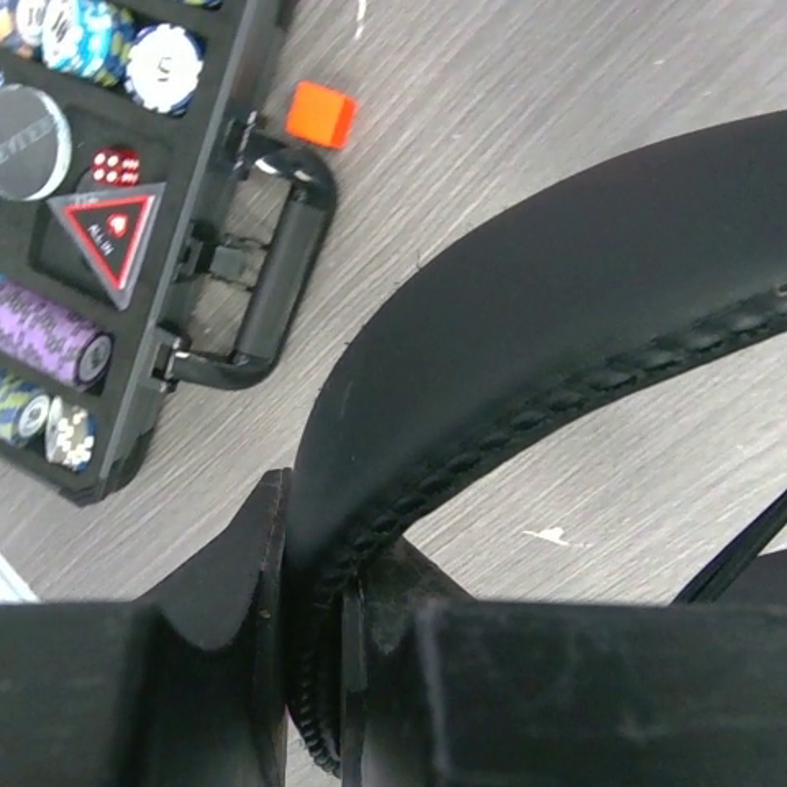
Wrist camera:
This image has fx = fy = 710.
Could you tell me the width of the small orange cube seen at x=322, y=107?
(a) 5.6 cm
(b) 3.1 cm
b
how far away is the small orange cube seen at x=322, y=107 from the camera in this shot
(a) 64.4 cm
(b) 35.3 cm
b
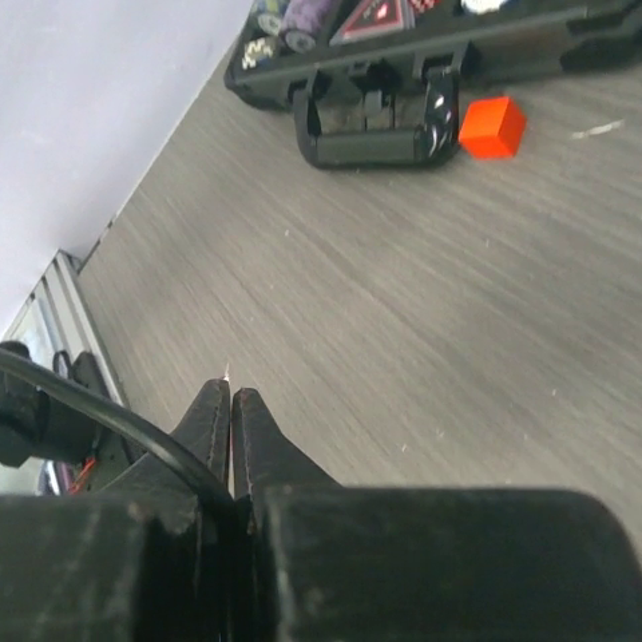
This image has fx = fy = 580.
how far away is the small orange cube seen at x=495, y=121 from the camera in this shot
(a) 32.9 cm
(b) 17.0 cm
a
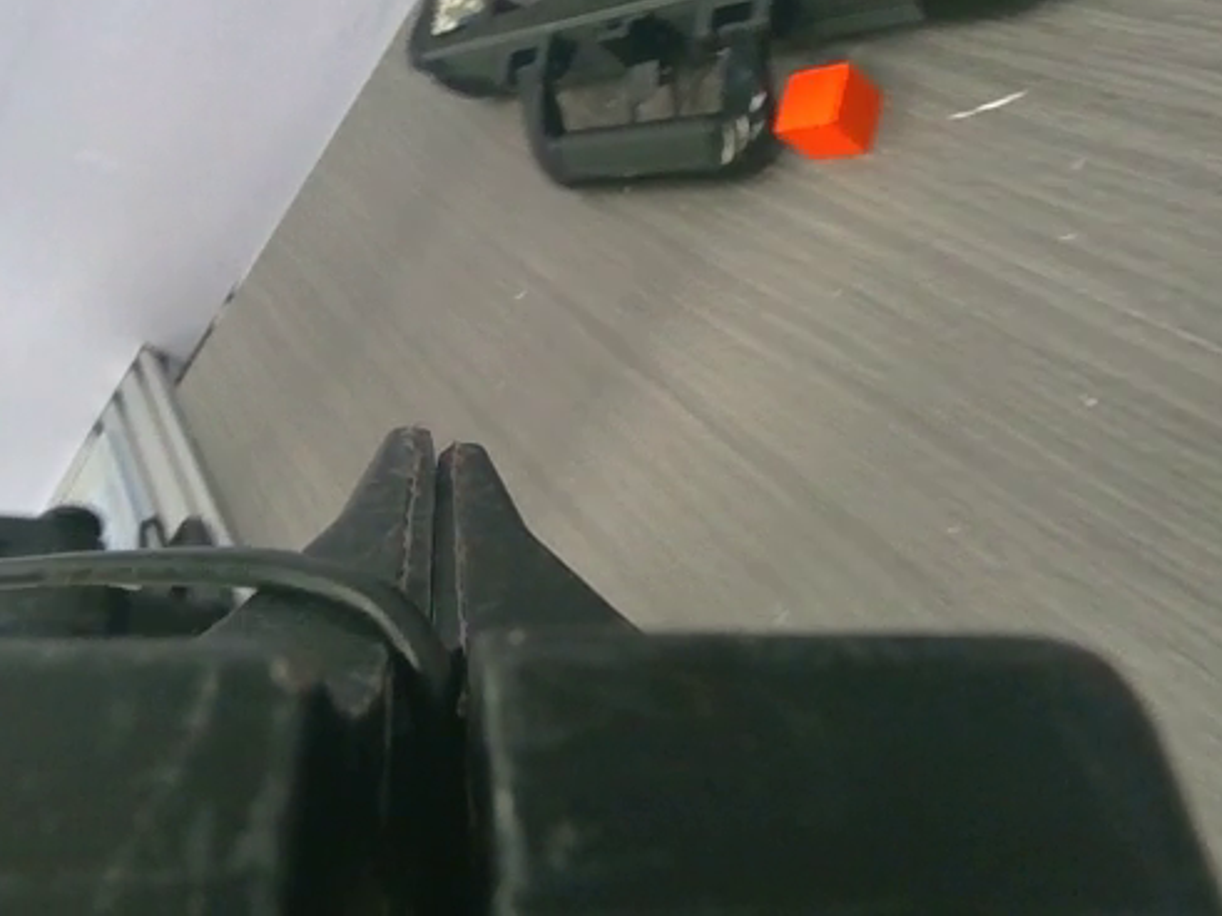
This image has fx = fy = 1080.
how far away is the small orange cube seen at x=825, y=120 from the camera in this shot
(a) 16.3 cm
(b) 10.6 cm
(c) 25.1 cm
(d) 38.6 cm
d
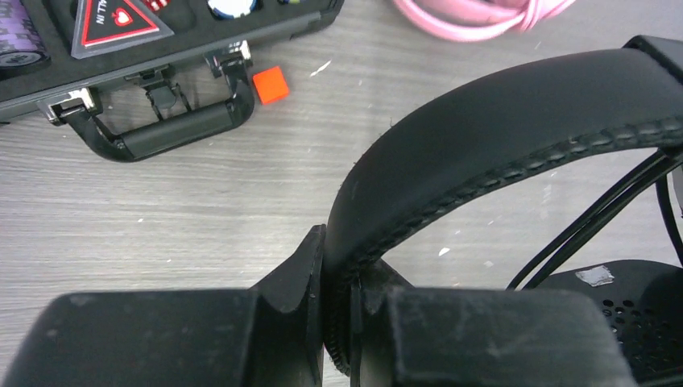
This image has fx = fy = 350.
how far away is the small orange cube seen at x=269, y=80 from the camera in this shot
(a) 66.1 cm
(b) 30.6 cm
b
